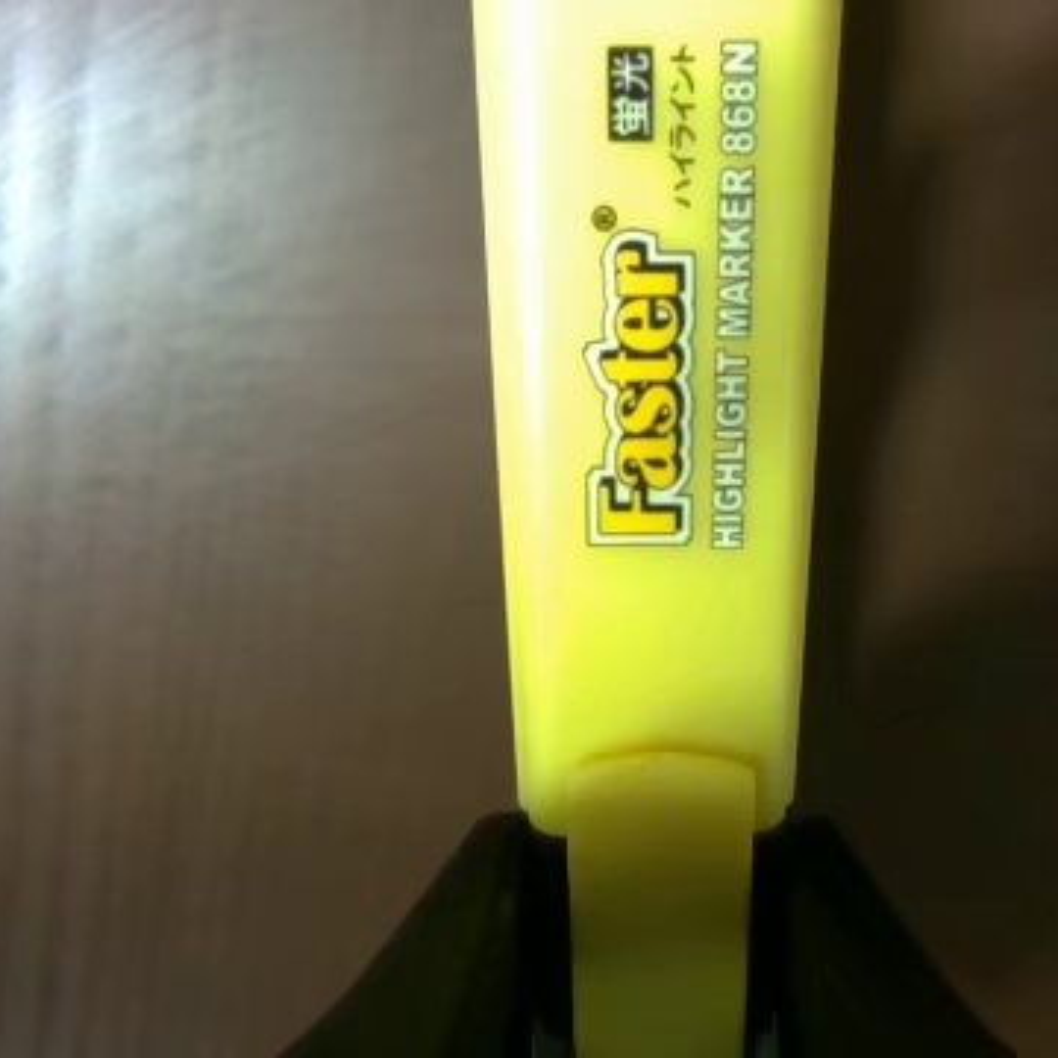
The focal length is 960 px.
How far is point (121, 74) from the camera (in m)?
0.084
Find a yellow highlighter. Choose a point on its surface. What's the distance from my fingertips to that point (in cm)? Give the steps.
Where the fingertips would meet: at (638, 867), depth ≈ 9.5 cm
Yellow highlighter: at (656, 104), depth ≈ 6.0 cm
Ahead = object depth - fingertip depth = 6.0 - 9.5 = -3.5 cm
Right of the fingertips ≈ 0.2 cm
Down from the fingertips ≈ -6.1 cm
Distance = √(ahead² + right² + down²) = √((-3.5)² + 0.2² + (-6.1)²) = 7.0 cm
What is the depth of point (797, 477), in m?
0.068
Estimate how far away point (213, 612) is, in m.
0.101
